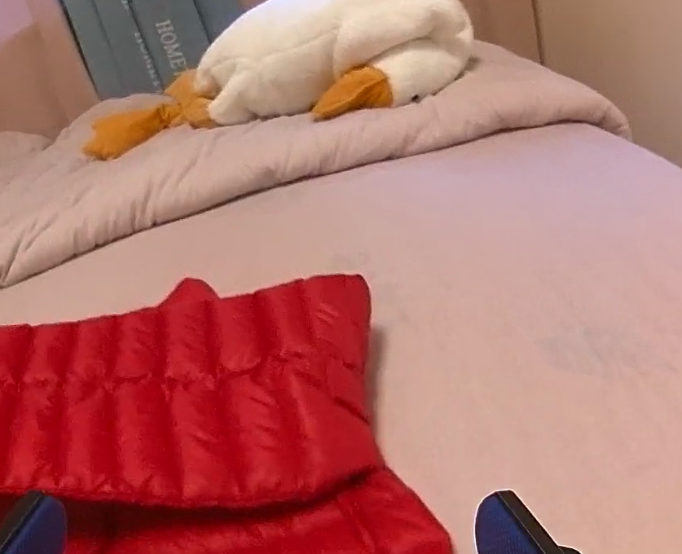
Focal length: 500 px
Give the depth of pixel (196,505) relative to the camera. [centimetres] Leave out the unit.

24.2

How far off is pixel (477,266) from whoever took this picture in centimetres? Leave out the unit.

47.0

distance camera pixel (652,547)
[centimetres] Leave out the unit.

21.5

